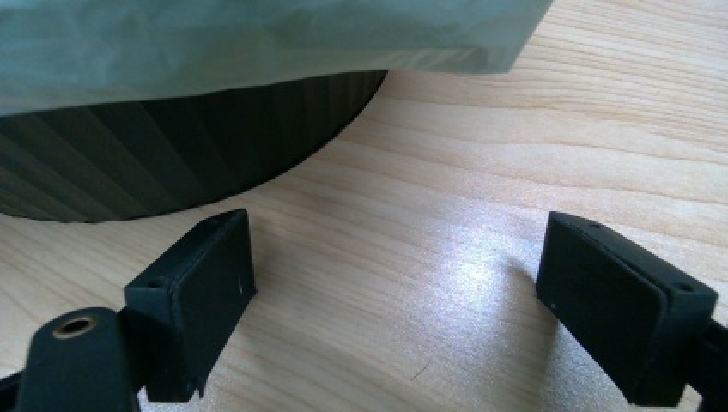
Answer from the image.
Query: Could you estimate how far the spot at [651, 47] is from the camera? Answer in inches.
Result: Approximately 5.8 in.
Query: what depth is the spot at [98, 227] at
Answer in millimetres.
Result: Approximately 108 mm.
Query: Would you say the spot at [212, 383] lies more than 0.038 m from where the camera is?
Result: Yes.
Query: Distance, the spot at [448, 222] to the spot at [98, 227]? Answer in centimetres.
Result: Approximately 10.3 cm.
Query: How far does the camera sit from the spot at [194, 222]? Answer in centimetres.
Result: Approximately 9.9 cm.
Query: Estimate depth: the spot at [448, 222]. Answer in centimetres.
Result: Approximately 11.0 cm.
